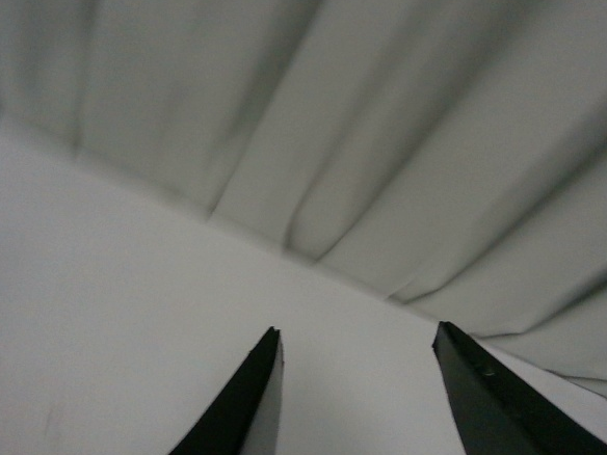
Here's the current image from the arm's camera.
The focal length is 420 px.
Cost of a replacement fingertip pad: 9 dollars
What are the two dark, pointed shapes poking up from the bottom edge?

They are the two fingers of the gripper.

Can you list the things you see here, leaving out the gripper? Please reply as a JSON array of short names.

["pale pleated fabric", "plain white surface"]

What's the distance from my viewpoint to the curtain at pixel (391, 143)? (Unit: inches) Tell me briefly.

Looks like 12.7 inches.

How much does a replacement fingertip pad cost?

9 dollars

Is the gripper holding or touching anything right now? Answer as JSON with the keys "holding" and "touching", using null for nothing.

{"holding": null, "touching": null}

